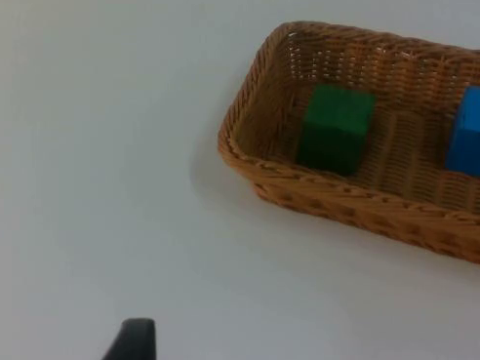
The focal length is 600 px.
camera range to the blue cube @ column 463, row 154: 0.477 m.
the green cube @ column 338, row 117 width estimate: 0.047 m.
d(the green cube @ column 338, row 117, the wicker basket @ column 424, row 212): 0.104 m.
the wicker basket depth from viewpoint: 0.406 m.
